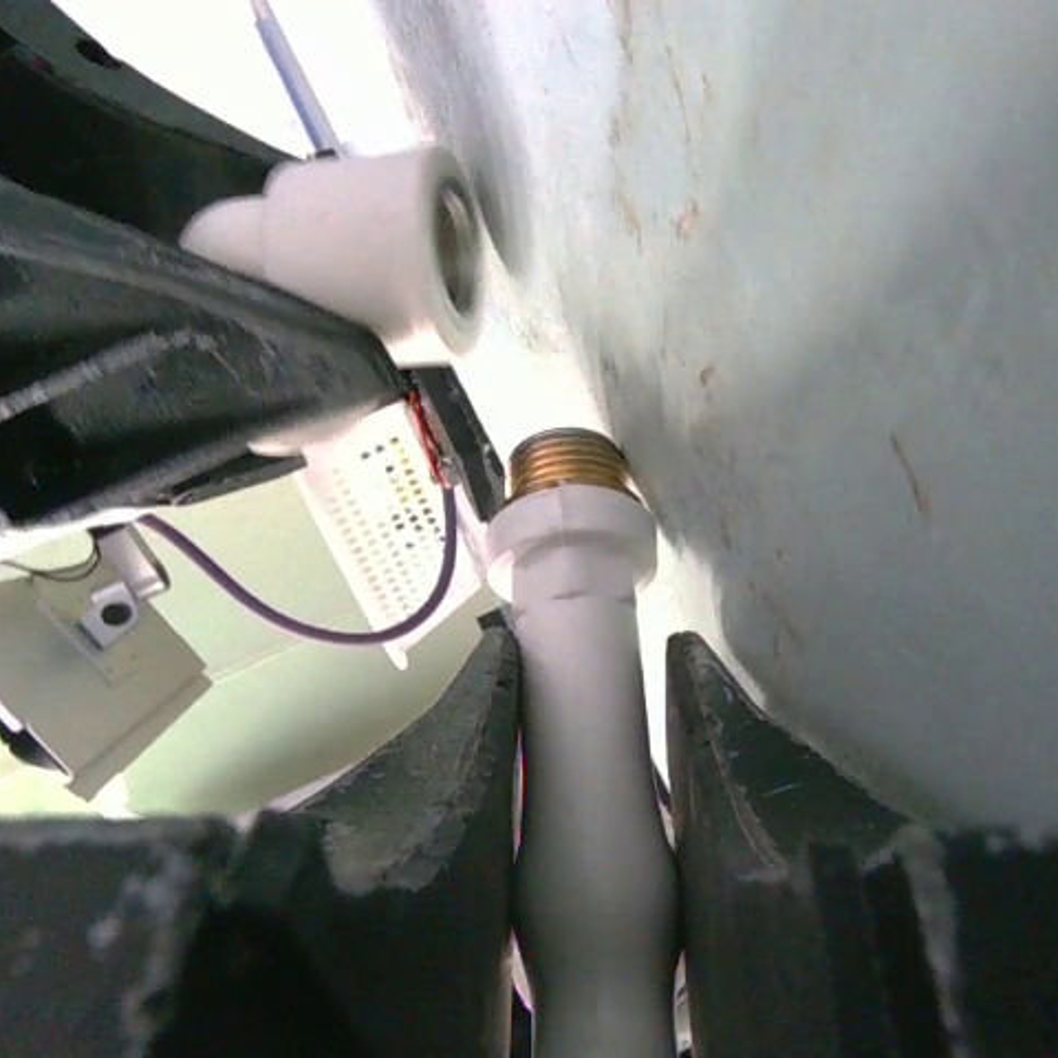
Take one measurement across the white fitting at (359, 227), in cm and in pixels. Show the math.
Actual size ≈ 2.9 cm
Endpoints: (317, 305), (399, 154)
Size in the image = √((399 - 317)² + (305 - 154)²) = 172 px
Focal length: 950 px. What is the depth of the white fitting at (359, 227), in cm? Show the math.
Distance from the camera = focal length · actual size / size in the image = 950 · 2.9 / 172 = 16.0 cm
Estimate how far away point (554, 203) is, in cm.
13.2
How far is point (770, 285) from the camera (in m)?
0.080
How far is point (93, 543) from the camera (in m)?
0.874
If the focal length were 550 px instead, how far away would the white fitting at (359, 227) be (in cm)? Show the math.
Distance from the camera = focal length · actual size / size in the image = 550 · 2.9 / 172 = 9.3 cm
